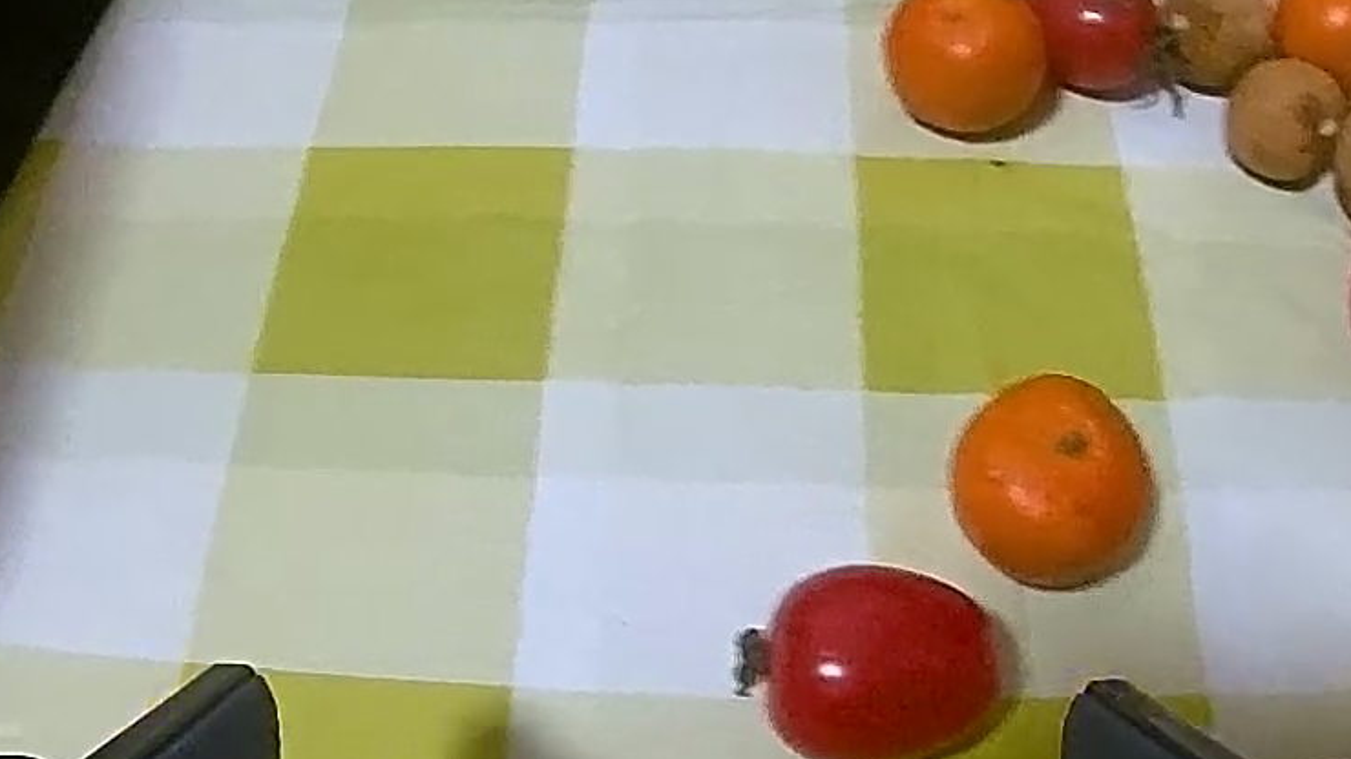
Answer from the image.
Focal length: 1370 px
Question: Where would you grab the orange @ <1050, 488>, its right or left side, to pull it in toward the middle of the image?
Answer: left

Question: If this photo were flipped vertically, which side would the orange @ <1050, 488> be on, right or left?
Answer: right

